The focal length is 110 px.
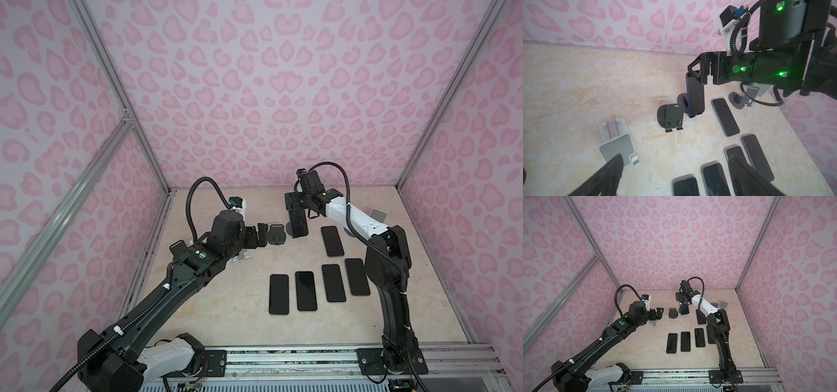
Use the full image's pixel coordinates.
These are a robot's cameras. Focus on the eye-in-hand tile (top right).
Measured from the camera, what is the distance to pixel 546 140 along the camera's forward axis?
0.873ft

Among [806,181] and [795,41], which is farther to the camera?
[806,181]

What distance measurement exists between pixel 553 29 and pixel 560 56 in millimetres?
91

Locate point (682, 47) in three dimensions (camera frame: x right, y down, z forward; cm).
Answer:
(3.4, -24.2, 56.3)

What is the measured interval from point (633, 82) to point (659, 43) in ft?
0.74

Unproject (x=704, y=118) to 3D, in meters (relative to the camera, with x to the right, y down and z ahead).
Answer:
(0.110, 0.076, 0.421)

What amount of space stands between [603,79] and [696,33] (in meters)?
0.43

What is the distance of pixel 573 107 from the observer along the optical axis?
0.31m

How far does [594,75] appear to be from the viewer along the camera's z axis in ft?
1.24

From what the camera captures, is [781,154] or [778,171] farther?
[781,154]

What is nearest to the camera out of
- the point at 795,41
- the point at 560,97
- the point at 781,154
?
the point at 795,41

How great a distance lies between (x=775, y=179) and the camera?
1.274 feet

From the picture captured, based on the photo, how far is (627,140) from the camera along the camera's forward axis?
9.89 inches

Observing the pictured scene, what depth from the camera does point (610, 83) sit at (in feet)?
1.25

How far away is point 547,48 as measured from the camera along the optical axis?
0.38 metres

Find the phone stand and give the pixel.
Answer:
[680,100]

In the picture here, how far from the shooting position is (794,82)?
0.515ft

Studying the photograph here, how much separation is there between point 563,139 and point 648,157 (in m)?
0.22

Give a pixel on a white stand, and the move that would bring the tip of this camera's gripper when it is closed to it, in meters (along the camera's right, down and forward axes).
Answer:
(617, 144), offset (-0.127, 0.045, 0.146)
